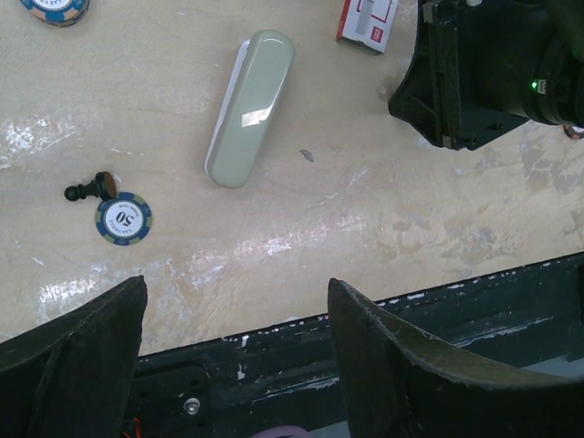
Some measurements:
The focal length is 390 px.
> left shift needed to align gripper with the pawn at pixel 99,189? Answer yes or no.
Yes
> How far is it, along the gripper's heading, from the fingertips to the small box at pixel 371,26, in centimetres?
Around 22.8 cm
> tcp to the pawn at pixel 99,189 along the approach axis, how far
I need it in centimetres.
Around 11.2 cm
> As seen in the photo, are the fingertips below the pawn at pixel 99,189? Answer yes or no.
Yes
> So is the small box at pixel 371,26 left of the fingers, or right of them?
Right
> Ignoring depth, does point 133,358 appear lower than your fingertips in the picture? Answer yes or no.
Yes
